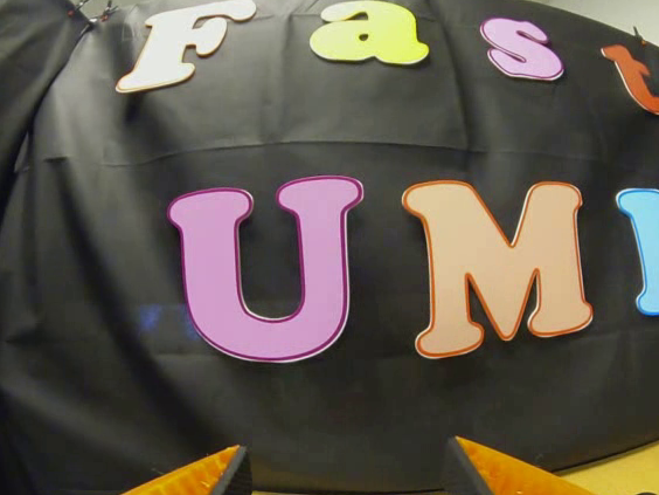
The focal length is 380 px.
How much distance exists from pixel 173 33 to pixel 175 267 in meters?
0.663

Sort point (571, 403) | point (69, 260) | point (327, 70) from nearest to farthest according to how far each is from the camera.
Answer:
point (571, 403)
point (69, 260)
point (327, 70)

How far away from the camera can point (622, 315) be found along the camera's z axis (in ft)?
1.641

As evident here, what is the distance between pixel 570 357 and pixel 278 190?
597 millimetres

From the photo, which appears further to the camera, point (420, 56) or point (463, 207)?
point (420, 56)

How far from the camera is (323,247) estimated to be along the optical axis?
581 mm

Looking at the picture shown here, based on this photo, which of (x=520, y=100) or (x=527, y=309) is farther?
(x=520, y=100)

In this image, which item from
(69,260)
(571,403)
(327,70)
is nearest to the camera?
(571,403)

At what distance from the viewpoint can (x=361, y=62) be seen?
0.672 meters

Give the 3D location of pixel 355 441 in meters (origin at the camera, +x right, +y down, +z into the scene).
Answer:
(0.042, 0.368, 0.547)

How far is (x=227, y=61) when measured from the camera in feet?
2.277

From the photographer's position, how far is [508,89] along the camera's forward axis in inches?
25.02

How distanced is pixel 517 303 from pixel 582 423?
0.954 feet

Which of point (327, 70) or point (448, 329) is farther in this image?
point (327, 70)

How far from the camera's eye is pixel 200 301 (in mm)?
592

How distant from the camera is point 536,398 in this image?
1.713ft

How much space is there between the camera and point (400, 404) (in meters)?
0.549

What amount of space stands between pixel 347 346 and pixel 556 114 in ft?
2.153

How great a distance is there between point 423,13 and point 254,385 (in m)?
0.967

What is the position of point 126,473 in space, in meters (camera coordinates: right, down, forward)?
(-0.408, 0.485, 0.523)

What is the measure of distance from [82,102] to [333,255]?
2.302 feet

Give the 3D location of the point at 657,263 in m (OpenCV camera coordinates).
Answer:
(0.617, 0.016, 0.505)

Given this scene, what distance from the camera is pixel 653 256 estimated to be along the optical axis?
50.9cm
